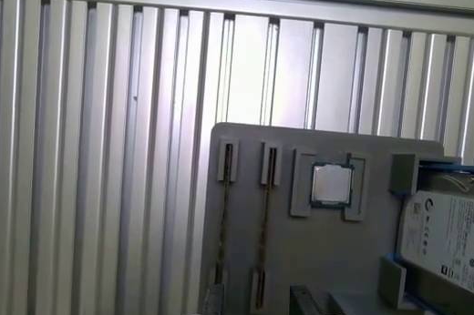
hey which is further back, the square silver processor chip or the hard drive
The square silver processor chip.
Could you tell me the width of the square silver processor chip in inches?
About 1.3 inches.
